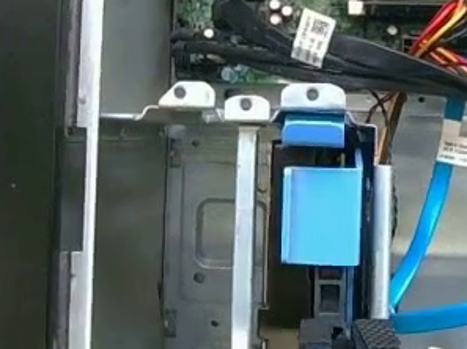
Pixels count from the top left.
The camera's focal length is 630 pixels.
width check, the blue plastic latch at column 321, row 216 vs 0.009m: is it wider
yes
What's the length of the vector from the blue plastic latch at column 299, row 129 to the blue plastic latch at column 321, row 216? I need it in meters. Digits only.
0.023
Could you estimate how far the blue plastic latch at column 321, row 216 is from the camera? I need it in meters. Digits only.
0.163
